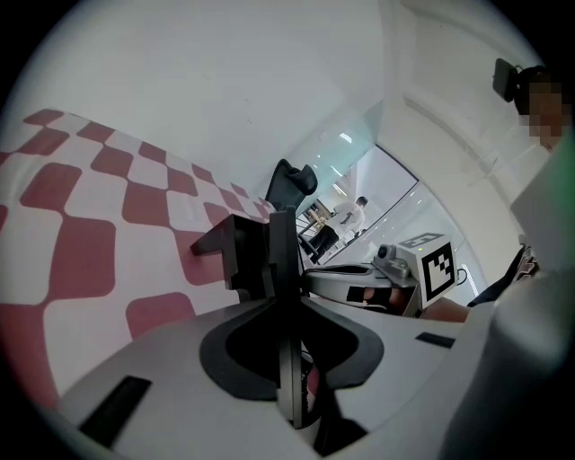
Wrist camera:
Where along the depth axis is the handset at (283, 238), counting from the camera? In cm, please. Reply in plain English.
Close to 10.5 cm.
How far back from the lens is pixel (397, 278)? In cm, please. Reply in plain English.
Looks like 12.2 cm.
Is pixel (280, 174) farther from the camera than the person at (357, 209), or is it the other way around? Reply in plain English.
The person at (357, 209) sits farther back.
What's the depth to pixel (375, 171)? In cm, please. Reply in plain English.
Around 232.0 cm.
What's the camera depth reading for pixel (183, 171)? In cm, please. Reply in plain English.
25.1 cm, roughly.
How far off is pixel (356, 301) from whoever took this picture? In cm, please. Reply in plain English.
I'd say 13.3 cm.
